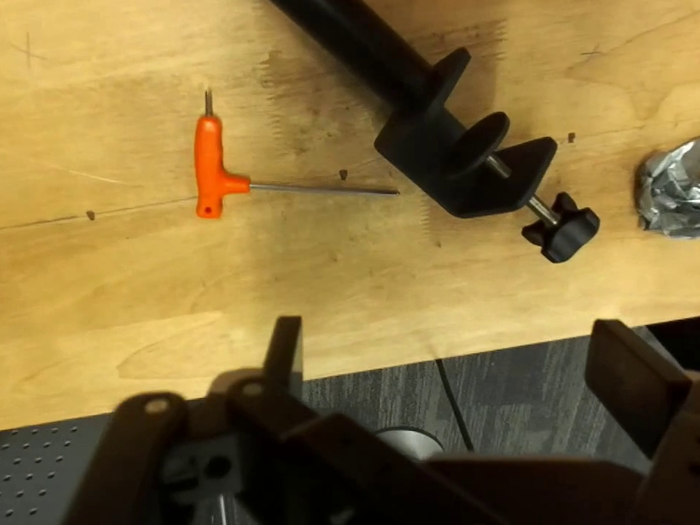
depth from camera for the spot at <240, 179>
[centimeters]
31.1 cm.
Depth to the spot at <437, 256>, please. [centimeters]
35.1 cm.
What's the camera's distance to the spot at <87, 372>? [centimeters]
36.9 cm.
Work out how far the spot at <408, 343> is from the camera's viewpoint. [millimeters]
381 mm.
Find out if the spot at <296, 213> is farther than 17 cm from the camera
Yes.
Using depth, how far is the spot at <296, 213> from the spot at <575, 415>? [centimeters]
160.4 cm.
